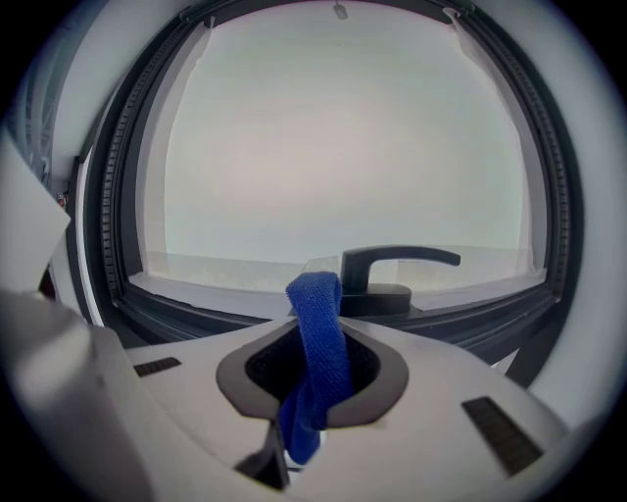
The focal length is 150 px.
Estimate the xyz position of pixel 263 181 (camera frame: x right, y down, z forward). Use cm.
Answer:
(-6.2, -7.7, 16.0)

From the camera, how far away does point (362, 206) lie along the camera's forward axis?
0.500ft

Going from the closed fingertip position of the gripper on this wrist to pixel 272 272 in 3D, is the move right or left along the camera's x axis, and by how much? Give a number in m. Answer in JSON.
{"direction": "left", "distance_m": 0.044}

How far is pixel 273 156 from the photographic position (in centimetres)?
15.4

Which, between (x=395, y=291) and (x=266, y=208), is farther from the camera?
(x=266, y=208)

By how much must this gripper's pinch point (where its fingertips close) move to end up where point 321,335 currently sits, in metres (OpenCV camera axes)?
(0.010, -0.006, -0.036)

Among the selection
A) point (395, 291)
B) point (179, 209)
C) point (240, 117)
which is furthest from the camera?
point (179, 209)

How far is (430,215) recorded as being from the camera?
14.4cm

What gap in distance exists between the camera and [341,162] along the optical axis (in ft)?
0.486

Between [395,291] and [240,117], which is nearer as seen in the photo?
[395,291]

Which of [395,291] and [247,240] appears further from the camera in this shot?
[247,240]

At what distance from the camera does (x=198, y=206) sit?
173mm

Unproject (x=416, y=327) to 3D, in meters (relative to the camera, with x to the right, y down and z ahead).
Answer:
(0.089, 0.071, 0.105)

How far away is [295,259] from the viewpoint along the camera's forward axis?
16.8 cm

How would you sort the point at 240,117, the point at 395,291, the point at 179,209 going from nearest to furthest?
the point at 395,291
the point at 240,117
the point at 179,209

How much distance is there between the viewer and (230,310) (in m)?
0.135

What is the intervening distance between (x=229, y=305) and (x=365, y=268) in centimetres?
14.9

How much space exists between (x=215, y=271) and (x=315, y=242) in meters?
0.147

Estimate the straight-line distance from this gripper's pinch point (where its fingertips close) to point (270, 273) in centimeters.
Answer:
8.4

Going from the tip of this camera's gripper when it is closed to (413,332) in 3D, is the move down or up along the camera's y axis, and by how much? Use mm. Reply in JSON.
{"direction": "down", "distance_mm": 23}

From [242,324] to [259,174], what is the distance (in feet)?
0.537

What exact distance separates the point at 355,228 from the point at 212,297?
0.191 meters

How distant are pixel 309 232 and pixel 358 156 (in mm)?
102

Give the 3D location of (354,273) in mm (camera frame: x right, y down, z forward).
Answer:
(35, 24, 130)

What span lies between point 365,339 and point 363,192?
0.138 meters

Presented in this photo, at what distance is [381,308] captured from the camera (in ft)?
0.412

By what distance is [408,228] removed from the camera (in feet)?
0.492
